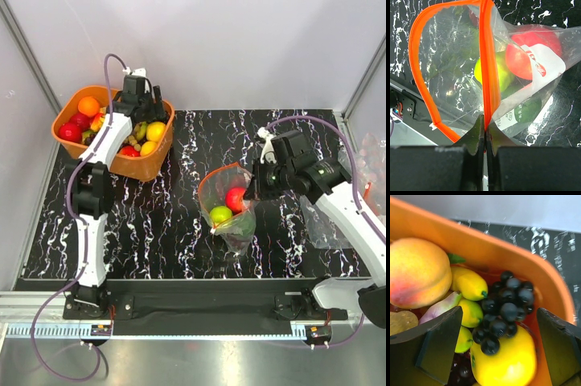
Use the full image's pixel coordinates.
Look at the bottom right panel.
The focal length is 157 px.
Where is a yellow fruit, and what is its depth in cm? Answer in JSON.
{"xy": [505, 362], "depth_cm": 15.4}
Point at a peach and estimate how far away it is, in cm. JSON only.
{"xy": [412, 271], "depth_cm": 15.0}
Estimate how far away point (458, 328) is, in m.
0.130
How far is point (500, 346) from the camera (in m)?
0.158
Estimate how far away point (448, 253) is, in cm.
19.7
